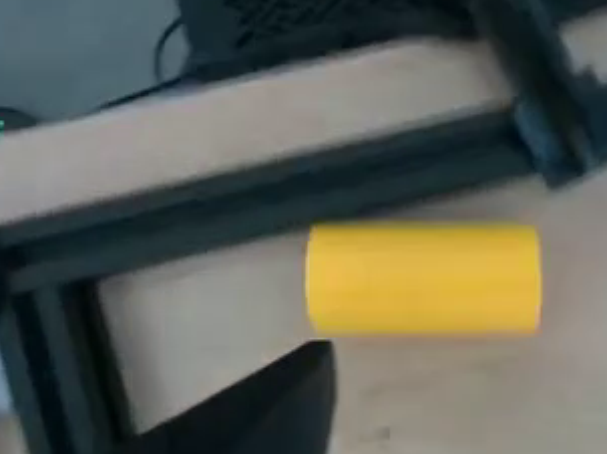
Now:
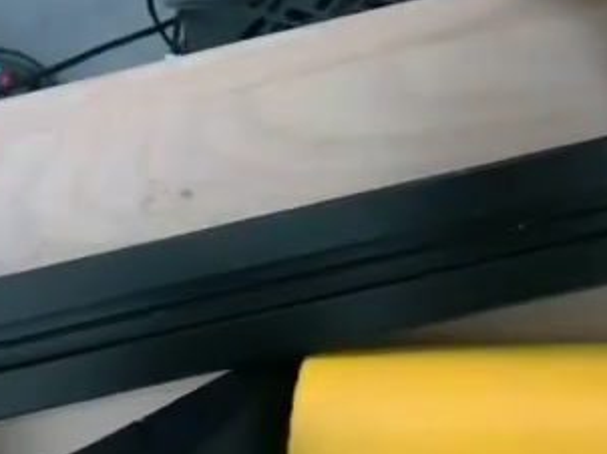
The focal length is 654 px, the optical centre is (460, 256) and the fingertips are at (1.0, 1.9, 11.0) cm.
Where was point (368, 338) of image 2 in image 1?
[342, 216]
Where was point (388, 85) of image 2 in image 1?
[352, 95]
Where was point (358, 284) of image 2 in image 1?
[338, 189]
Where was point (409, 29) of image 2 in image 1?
[363, 66]
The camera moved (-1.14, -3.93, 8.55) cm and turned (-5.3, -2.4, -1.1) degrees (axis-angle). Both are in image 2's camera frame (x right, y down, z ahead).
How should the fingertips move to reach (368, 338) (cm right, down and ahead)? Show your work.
Same point in image 1: (342, 216)
Lens distortion: small
Corrected for the turn = (342, 216) rotated by (5.3, 2.4, 1.1) degrees = (370, 153)
Disparity in y = 153 - 338 = -185 px
Pixels from centre = 153 - 256 = -103 px
Depth = (focal length · move down - pixels from centre · move ahead) / disparity = (654 · (-3.93) - (-103) · 8.55) / (-185) = (-2570.22 - (-880.65)) / (-185) = -1689.57 / (-185) = 9.1 cm
Right of the camera = (x - centre x) · depth / focal length = (368 - 460) · 9.1 / 654 = -1.3 cm
Down from the camera = (y - centre y) · depth / focal length = (338 - 256) · 9.1 / 654 = 1.1 cm
Offset = (right, down, depth) - fingertips = (-1.3, 1.1, 9.1) - (1.0, 1.9, 11.0) = (-2.3, -0.8, -1.9) cm
Would closing now pinch that exact spot? maybe
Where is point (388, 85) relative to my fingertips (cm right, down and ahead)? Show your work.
Same point in image 1: (352, 95)
Lens distortion: small
Corrected for the turn = (352, 95) rotated by (5.3, 2.4, 1.1) degrees = (381, 28)
Disparity in y = 28 - 85 = -57 px
Pixels from centre = 28 - 256 = -228 px
Depth = (focal length · move down - pixels from centre · move ahead) / disparity = (654 · (-3.93) - (-228) · 8.55) / (-57) = (-2570.22 - (-1949.4)) / (-57) = -620.82 / (-57) = 10.9 cm
Right of the camera = (x - centre x) · depth / focal length = (388 - 460) · 10.9 / 654 = -1.2 cm
Down from the camera = (y - centre y) · depth / focal length = (85 - 256) · 10.9 / 654 = -2.9 cm
Offset = (right, down, depth) - fingertips = (-1.2, -2.9, 10.9) - (1.0, 1.9, 11.0) = (-2.2, -4.8, -0.1) cm
Would closing now pinch that exact spot? no
